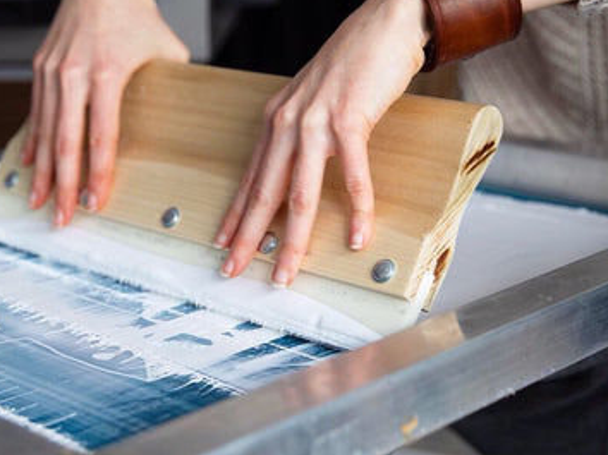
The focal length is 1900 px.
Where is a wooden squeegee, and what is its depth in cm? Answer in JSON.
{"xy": [213, 158], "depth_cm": 130.6}
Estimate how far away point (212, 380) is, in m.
1.116
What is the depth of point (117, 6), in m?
1.467
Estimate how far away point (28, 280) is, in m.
1.295
